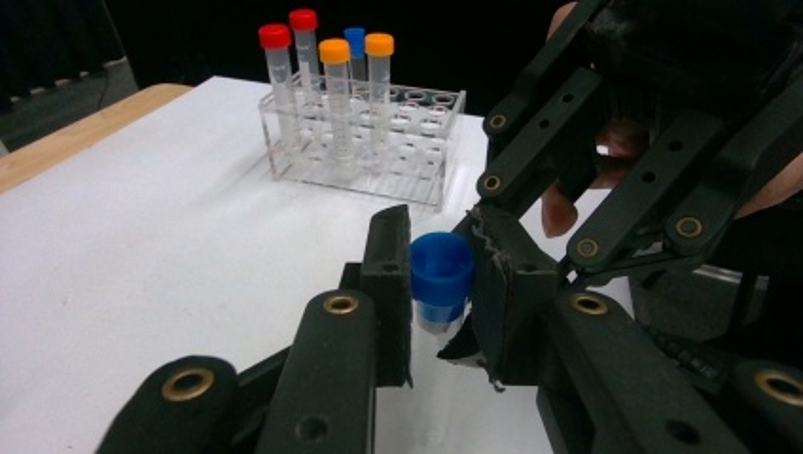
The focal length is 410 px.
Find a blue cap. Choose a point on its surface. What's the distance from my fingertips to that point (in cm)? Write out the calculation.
Where the fingertips would meet: pixel (439, 251), depth: about 11.2 cm
Blue cap: pixel (442, 269), depth: about 9.8 cm
Forward = object depth - fingertip depth = 9.8 - 11.2 = -1.4 cm
Right of the fingertips: about -0.1 cm
Down from the fingertips: about 0.3 cm
Straight-line distance = sqrt(forward^2 + right^2 + down^2) = sqrt((-1.4)^2 + (-0.1)^2 + 0.3^2) = 1.4 cm
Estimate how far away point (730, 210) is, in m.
0.09
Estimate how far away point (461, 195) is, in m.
0.36
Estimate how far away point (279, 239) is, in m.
0.31
